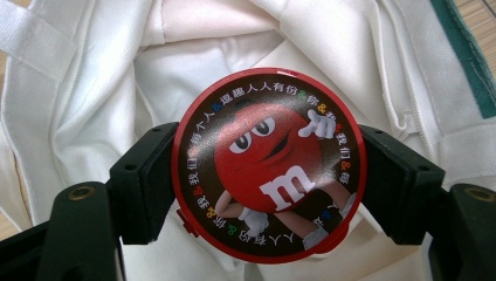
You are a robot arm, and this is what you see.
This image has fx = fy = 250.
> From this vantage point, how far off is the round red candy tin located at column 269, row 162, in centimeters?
8.1 centimeters
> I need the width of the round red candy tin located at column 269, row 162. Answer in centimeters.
6.3 centimeters
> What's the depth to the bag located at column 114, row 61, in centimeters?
16.0 centimeters
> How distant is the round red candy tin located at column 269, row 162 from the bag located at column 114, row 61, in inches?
5.3 inches
